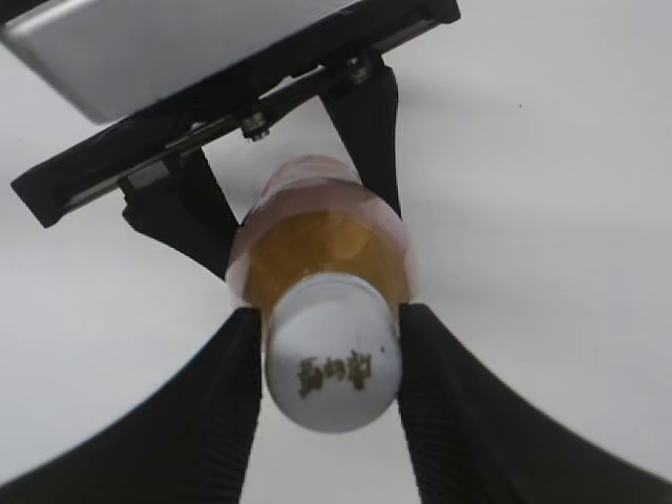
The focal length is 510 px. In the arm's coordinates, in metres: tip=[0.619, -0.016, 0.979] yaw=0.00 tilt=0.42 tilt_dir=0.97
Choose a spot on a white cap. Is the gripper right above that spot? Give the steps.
White cap: pixel (333, 363)
Going straight down, the gripper lands at: (333, 341)
Error right in the picture ~ -0.004 m
Error up in the picture ~ 0.000 m
Picture right, in the arm's axes = (cos(yaw), sin(yaw)) = (cos(0.00), sin(0.00)) = (1.000, 0.000)
Picture up, in the arm's axes = (-sin(yaw), cos(yaw)) = (0.000, 1.000)
Move = error right * picture right + error up * picture up = -0.004 * (1.000, 0.000) + 0.000 * (0.000, 1.000) = (-0.004, 0.000) m
New position = tip + move = (0.619, -0.016) + (-0.004, 0.000) = (0.615, -0.016) m
Length of the move = sqrt((-0.004)**2 + 0.000**2) = 0.004 m
Lined up (within 0.02 m)? 0.004 < 0.02, so yes
